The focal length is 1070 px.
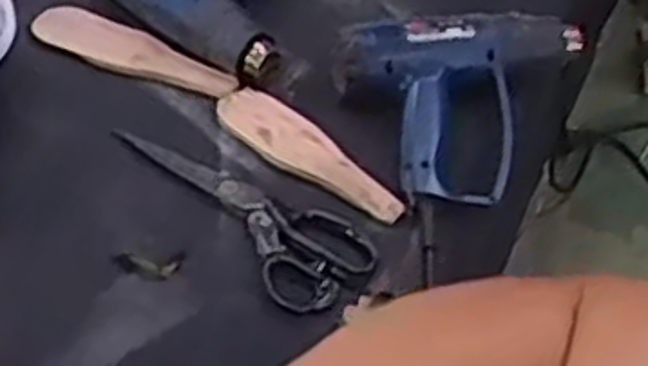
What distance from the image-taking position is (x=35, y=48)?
3.516 feet

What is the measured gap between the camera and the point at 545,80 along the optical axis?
38.56 inches

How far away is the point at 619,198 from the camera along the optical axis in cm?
129.3

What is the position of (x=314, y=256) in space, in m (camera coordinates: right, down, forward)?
(-0.008, 0.059, 0.867)

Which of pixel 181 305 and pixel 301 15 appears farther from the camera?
pixel 301 15

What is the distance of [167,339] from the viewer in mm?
834

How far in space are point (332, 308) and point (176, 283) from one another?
0.424 ft

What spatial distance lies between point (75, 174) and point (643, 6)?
805 mm

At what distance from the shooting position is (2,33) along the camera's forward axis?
40.12 inches

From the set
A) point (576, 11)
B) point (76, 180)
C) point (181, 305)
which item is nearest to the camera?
point (181, 305)

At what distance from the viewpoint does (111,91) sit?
1026 mm

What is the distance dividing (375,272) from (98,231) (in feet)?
0.776

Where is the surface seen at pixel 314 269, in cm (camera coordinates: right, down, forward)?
(-0.8, 6.9, 86.0)

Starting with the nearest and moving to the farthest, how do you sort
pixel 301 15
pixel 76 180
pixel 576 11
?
pixel 76 180, pixel 301 15, pixel 576 11

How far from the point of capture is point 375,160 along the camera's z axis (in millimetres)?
984

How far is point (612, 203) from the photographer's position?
129.0 cm

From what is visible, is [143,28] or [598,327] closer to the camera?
[598,327]

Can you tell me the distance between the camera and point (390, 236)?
0.884 meters

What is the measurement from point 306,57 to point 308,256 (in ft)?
0.690

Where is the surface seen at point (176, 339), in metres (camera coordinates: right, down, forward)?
(-0.114, 0.121, 0.833)

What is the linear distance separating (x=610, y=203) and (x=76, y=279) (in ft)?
2.262

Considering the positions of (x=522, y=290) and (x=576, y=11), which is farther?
(x=576, y=11)

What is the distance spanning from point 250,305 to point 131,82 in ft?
0.965
